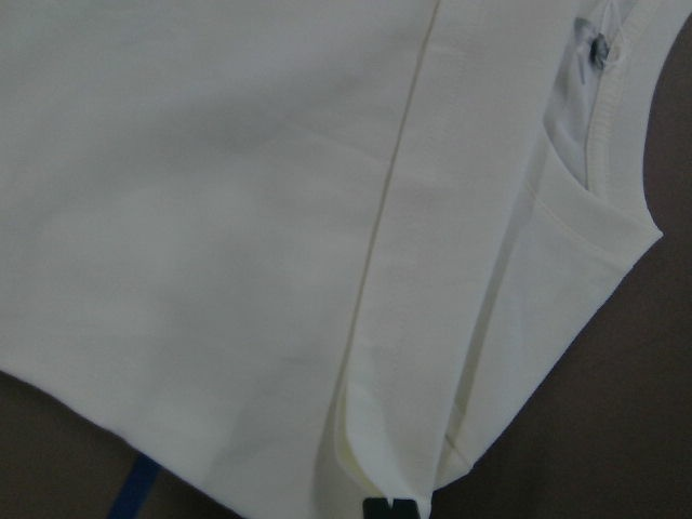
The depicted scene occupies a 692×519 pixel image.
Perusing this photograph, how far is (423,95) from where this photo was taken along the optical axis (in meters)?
0.232

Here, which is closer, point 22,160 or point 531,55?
point 22,160

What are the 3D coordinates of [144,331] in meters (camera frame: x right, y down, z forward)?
(-0.080, 0.029, 0.197)

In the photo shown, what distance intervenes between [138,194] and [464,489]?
0.589ft

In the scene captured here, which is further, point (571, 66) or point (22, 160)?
point (571, 66)

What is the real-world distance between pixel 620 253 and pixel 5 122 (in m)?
0.274

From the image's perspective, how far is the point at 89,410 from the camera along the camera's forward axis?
0.189 m

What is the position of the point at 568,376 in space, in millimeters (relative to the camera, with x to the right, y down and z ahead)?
(94, 51, 212)

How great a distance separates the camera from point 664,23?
0.832 feet

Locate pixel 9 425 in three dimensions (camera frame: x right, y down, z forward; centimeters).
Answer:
(-13.0, 6.4, 19.1)

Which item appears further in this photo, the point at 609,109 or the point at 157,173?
the point at 609,109

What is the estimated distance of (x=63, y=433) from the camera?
0.191m

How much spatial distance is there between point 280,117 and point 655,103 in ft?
0.605

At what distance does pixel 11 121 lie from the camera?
0.214 m

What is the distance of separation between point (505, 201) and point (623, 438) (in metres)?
0.111

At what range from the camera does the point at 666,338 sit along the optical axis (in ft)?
0.720

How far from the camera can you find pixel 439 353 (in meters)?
0.203

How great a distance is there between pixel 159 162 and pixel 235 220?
1.62 inches

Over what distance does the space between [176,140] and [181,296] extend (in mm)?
69

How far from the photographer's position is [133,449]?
0.631ft

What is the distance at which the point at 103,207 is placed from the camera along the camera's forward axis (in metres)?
0.207

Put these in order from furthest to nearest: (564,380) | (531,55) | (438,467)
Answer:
(531,55), (564,380), (438,467)

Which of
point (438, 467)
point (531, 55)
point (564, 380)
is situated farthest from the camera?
point (531, 55)
